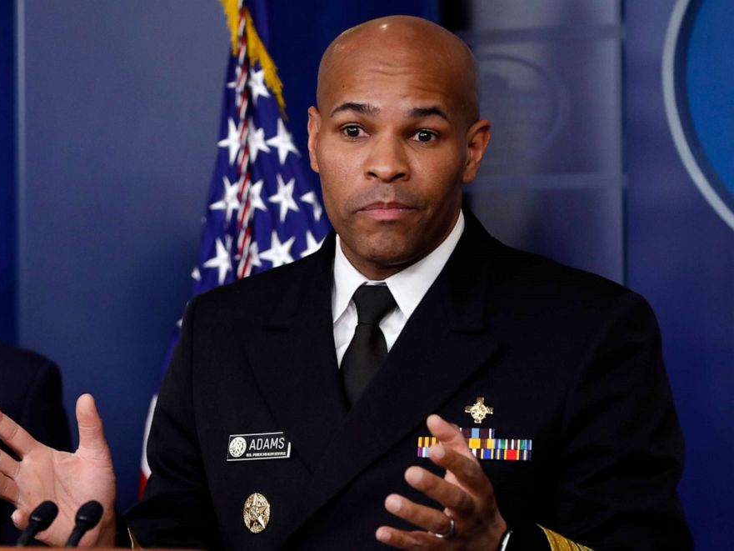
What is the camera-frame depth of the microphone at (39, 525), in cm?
331.2
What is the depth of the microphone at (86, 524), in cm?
331.3
